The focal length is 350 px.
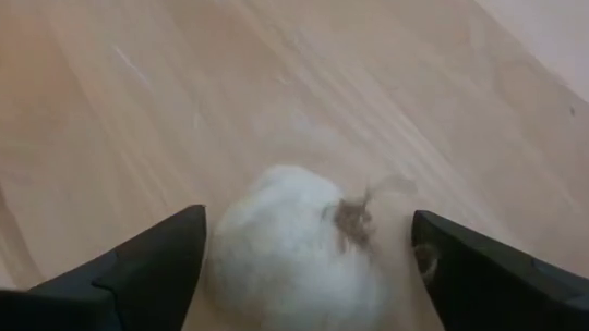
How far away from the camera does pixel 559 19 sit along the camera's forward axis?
0.126 metres

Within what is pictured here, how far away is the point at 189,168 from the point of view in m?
0.127

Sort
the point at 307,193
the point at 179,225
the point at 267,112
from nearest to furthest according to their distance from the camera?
1. the point at 179,225
2. the point at 307,193
3. the point at 267,112

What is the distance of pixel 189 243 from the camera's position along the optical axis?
0.292 feet

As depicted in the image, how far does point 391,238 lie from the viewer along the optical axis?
0.114 m

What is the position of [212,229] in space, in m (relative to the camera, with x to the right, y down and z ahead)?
(-0.028, 0.022, 0.121)

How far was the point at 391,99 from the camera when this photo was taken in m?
0.126

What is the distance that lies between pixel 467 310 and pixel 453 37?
0.307 ft

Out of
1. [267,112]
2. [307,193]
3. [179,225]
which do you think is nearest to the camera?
[179,225]

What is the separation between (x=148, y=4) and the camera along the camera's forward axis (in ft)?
0.486

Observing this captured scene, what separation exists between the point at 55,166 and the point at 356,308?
122 millimetres

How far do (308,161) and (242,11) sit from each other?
0.069 metres

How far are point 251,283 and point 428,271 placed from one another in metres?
0.049

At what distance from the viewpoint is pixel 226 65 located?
136 mm

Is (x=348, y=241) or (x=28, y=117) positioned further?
(x=28, y=117)

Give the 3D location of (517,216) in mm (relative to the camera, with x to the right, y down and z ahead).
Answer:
(68, 16, 111)

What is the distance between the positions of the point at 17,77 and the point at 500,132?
0.190 metres

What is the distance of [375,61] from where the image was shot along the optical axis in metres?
0.130

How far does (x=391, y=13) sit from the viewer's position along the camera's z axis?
13.4cm

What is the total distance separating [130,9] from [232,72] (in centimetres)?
5.8

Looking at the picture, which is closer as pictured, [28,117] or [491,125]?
[491,125]

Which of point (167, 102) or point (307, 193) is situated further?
point (167, 102)

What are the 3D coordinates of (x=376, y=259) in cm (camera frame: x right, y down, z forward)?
(2.6, 3.0, 11.3)
